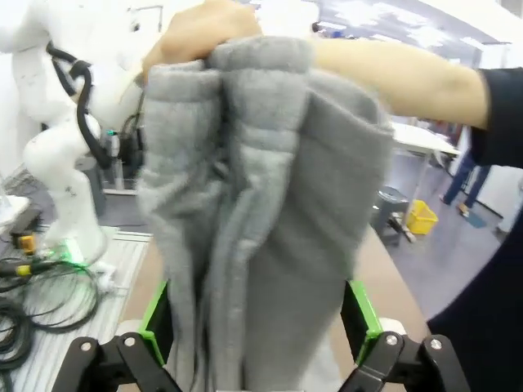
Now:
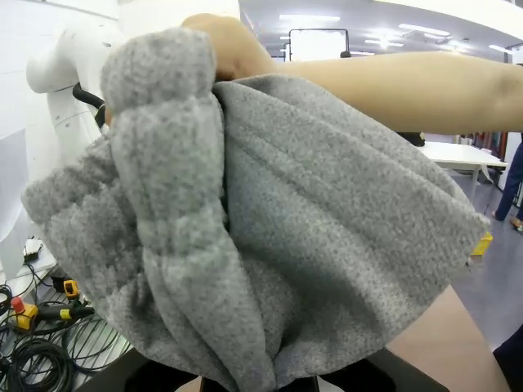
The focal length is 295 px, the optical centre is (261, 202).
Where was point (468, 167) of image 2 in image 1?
[421, 150]
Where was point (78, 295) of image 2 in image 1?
[35, 251]
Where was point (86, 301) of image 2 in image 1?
[44, 257]
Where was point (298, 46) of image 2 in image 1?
[267, 10]
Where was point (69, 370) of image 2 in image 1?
[29, 327]
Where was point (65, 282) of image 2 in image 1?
[23, 238]
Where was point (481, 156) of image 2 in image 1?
[435, 141]
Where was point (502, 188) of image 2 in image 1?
[452, 174]
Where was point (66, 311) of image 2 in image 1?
[25, 267]
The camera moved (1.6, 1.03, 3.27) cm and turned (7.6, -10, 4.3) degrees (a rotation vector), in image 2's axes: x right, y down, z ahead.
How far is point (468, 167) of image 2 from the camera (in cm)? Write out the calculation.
Same point in image 1: (421, 150)
Lens distortion: too large to triangulate
Estimated depth ≈ 164.5 cm
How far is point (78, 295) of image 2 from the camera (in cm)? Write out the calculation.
Same point in image 1: (35, 251)
Lens distortion: too large to triangulate
Estimated depth ≈ 76.5 cm
